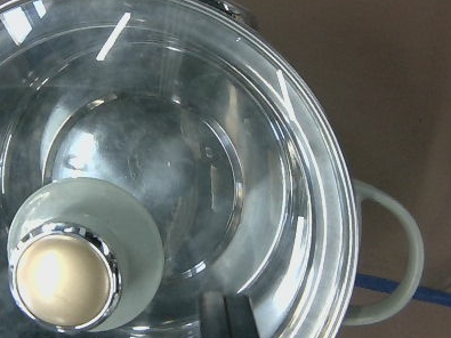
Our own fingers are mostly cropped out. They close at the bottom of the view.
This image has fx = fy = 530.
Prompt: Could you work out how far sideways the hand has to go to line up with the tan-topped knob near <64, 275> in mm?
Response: left by 57 millimeters

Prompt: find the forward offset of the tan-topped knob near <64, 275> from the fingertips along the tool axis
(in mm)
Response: 42 millimeters

